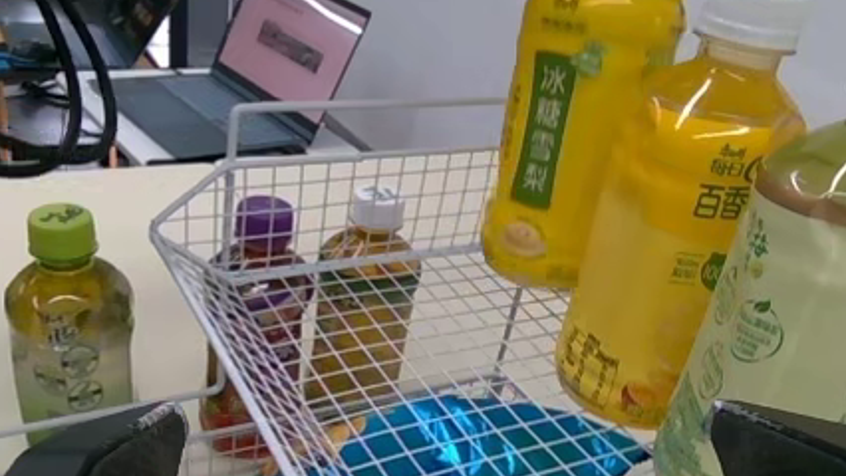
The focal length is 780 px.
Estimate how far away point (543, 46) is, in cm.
30.0
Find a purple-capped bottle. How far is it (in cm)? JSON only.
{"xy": [277, 302], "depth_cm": 40.7}
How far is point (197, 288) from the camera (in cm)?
30.5
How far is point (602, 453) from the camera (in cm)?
38.1
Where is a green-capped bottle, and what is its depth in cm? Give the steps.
Position in the image: (68, 302)
Endpoints: (8, 317), (132, 300)
Size in the image = √((132 − 8)² + (317 − 300)²) = 125 px
Physical size ≈ 6.1 cm
Distance from the camera = focal length × physical size / size in the image = 780 × 6.1 / 125 = 38.1 cm
